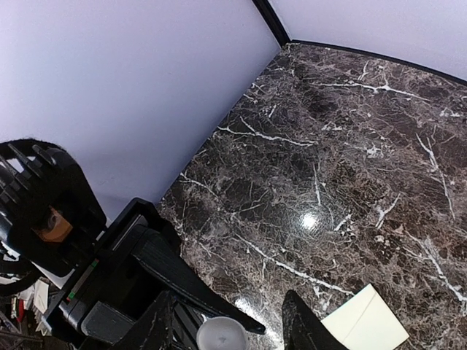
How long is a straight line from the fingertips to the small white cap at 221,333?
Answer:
~1.5 centimetres
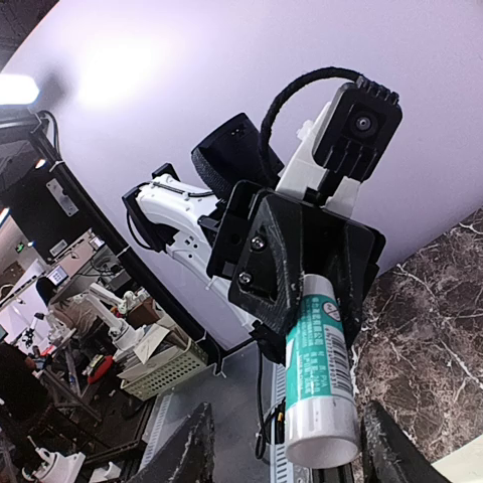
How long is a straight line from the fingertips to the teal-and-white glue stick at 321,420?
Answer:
~1.1 centimetres
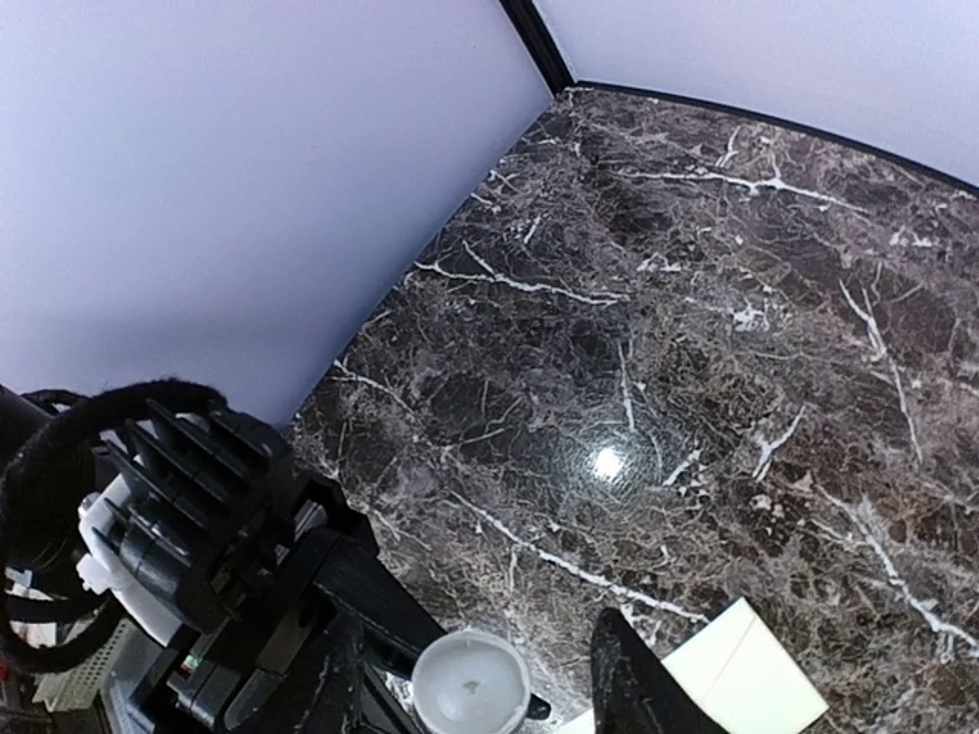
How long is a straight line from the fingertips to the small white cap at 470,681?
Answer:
~1.2 centimetres
